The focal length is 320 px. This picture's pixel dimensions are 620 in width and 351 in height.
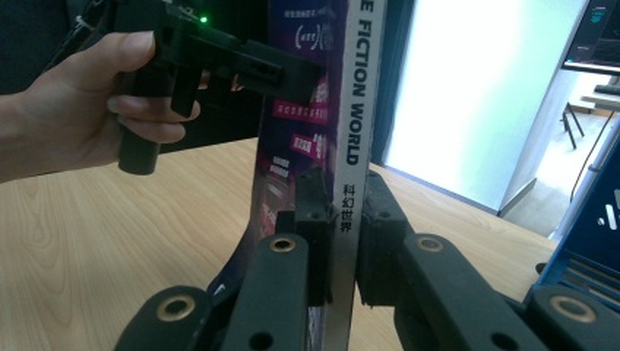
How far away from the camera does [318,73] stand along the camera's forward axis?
16.0cm

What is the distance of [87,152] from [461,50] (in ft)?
5.903

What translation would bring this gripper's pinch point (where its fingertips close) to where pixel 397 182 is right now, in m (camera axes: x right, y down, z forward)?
(0.142, 0.005, 0.435)

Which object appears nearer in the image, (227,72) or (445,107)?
(227,72)

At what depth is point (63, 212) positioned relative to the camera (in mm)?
373

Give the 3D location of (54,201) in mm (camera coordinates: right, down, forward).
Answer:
(-318, 32, 393)

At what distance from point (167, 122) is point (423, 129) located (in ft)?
6.065

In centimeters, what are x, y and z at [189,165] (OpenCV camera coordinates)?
(-20.0, -1.5, 52.8)

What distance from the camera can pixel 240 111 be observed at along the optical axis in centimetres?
144.7

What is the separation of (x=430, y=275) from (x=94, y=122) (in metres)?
0.215

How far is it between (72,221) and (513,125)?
175.7 centimetres

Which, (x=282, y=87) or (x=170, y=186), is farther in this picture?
(x=170, y=186)

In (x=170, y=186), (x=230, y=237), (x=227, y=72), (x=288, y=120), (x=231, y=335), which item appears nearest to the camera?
(x=231, y=335)

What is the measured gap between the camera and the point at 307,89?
0.530ft

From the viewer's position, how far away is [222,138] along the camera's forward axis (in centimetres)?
142.7

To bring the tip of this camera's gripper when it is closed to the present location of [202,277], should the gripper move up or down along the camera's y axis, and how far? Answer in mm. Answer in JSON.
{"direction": "down", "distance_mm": 91}

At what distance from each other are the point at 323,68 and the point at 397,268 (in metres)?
0.113

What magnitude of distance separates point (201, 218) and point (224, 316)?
0.352 meters

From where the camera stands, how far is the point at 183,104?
0.587 ft

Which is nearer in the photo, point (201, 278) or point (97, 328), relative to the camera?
point (97, 328)

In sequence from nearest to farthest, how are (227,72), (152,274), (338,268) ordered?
(338,268) < (227,72) < (152,274)

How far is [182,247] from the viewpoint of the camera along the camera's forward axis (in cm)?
34.0

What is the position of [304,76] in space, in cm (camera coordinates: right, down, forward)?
(-0.2, -4.9, 16.0)

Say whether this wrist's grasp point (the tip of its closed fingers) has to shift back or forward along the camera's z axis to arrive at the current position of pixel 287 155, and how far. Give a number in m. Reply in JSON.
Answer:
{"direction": "forward", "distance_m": 0.069}

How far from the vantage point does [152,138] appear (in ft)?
0.674

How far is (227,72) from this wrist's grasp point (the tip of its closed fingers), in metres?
0.090

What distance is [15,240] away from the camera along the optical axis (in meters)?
0.322
